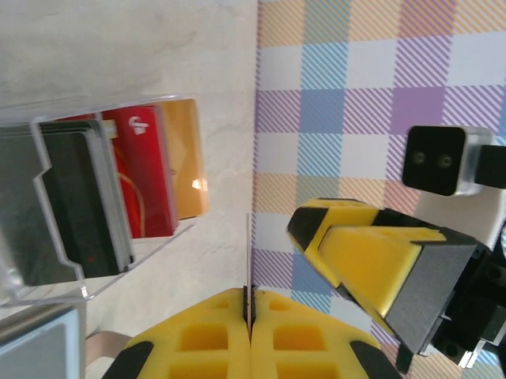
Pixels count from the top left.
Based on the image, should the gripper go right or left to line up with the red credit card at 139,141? left
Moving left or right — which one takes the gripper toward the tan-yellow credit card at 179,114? left
